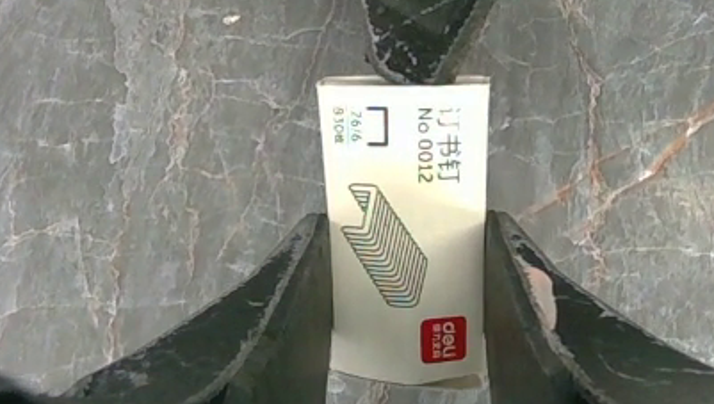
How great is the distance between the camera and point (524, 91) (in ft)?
0.710

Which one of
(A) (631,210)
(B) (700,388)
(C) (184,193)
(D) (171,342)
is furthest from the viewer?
(C) (184,193)

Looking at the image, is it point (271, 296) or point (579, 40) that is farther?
point (579, 40)

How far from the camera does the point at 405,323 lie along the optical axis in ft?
0.466

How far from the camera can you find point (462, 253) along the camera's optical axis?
0.459 feet

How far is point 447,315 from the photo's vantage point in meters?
0.142

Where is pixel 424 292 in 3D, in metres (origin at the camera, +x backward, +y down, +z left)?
(-0.141, 0.016, -0.012)

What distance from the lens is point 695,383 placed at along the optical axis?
0.233 feet

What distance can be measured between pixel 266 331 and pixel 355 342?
0.055 metres

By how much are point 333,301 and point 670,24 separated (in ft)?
0.427

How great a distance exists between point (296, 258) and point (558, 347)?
47 millimetres

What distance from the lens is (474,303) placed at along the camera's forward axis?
0.142 m

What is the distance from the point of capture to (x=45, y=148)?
265mm

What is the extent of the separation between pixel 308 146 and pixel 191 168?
1.55 inches

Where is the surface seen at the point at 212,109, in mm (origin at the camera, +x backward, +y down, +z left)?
(-247, -30, 45)

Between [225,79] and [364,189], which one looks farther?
[225,79]

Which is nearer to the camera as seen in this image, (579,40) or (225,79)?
(579,40)

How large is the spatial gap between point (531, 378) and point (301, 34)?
0.177 metres

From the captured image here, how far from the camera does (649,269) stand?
198 mm

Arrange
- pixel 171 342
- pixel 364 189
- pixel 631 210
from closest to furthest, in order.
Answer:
pixel 171 342 → pixel 364 189 → pixel 631 210

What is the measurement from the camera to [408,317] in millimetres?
142

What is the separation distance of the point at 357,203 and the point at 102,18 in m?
0.167

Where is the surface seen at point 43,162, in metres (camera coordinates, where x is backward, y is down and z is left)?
(-0.264, -0.014, 0.104)
